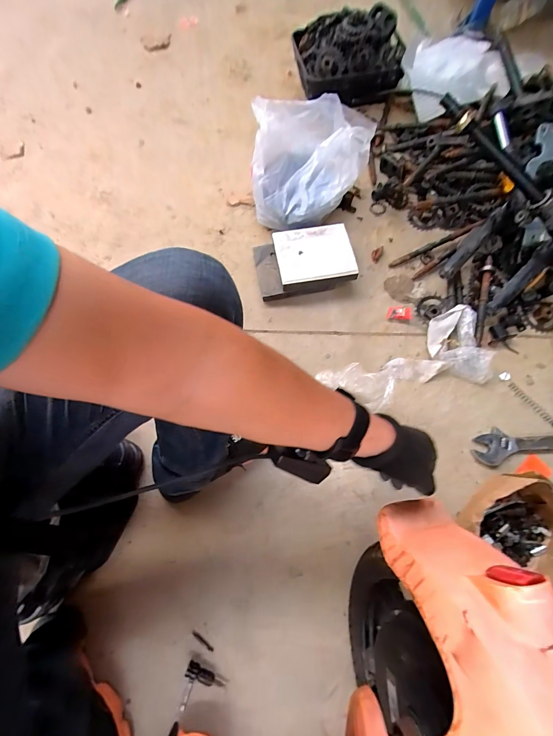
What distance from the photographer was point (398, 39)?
94.4cm

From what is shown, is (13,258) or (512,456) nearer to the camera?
(13,258)

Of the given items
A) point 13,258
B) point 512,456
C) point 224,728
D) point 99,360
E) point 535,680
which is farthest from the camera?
point 512,456

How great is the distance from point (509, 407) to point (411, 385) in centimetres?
21.0

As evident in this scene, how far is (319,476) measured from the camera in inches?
13.54

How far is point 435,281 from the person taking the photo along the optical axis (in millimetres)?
762

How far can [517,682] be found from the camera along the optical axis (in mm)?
239

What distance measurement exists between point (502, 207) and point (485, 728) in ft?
3.020

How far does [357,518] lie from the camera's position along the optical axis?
0.609m

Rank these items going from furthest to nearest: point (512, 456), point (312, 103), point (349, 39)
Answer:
point (349, 39) → point (312, 103) → point (512, 456)

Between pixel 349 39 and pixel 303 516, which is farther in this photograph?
pixel 349 39

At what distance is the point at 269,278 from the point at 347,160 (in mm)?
357

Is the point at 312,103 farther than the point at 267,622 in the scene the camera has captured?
Yes

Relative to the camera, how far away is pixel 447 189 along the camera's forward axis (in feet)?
2.750

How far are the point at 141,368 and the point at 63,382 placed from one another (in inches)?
1.59

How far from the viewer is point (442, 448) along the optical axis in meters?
0.650

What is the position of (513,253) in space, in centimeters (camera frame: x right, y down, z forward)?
(59.6, -28.7, 77.7)

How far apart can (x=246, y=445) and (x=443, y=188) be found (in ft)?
2.865

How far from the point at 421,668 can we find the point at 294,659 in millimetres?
273

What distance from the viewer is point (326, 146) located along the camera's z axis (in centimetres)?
77.9

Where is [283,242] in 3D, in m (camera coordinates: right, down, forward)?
(0.016, -0.308, 0.758)

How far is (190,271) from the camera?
10.54 inches

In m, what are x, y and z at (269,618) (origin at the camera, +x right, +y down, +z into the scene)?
(-0.013, 0.457, 0.562)
